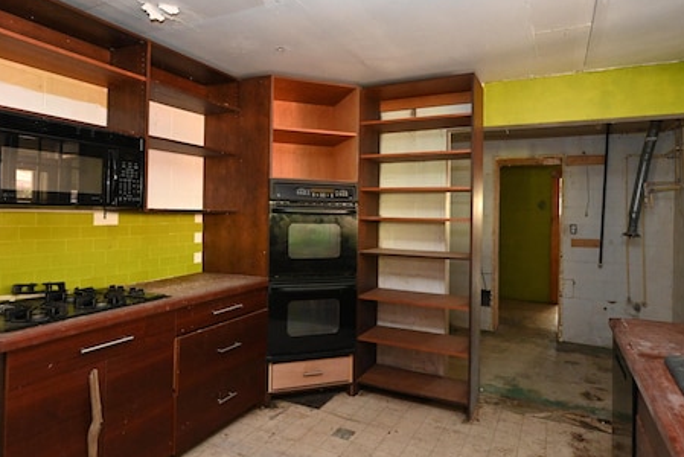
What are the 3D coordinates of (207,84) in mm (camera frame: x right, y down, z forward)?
(-1004, -1088, 3058)

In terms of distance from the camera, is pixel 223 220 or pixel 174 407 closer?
pixel 174 407

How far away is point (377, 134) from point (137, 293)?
207 cm

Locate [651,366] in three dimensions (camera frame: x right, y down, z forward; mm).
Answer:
(986, 436, 1302)

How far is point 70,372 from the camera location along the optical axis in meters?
1.75

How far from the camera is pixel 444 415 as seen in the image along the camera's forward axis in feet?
9.34

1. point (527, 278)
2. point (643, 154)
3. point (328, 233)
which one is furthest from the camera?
point (527, 278)

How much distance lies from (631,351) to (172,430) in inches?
84.5

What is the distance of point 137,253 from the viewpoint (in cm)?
267

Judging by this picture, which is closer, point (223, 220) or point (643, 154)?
point (223, 220)

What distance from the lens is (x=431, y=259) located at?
10.6ft

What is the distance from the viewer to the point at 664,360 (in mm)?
1339

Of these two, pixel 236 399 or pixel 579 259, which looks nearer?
pixel 236 399

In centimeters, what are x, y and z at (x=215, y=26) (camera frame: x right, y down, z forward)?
(-69, -111, 221)

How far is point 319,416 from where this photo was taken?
2798mm

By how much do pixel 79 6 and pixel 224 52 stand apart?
78 centimetres

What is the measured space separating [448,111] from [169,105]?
206 cm

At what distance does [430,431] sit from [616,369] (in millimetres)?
1220

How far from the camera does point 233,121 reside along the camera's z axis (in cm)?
301

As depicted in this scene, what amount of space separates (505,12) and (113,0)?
75.2 inches

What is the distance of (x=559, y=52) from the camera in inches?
96.1

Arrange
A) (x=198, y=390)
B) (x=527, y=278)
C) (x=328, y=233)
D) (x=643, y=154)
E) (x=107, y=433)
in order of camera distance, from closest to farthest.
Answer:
1. (x=107, y=433)
2. (x=198, y=390)
3. (x=328, y=233)
4. (x=643, y=154)
5. (x=527, y=278)

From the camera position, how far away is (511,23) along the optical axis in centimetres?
209
